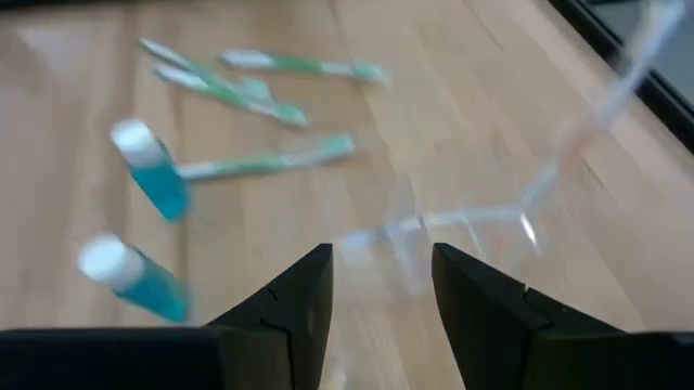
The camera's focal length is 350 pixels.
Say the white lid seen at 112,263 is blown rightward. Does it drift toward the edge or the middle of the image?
The middle
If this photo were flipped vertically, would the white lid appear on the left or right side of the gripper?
Left
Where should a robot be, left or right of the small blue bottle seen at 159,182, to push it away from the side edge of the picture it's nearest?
Left
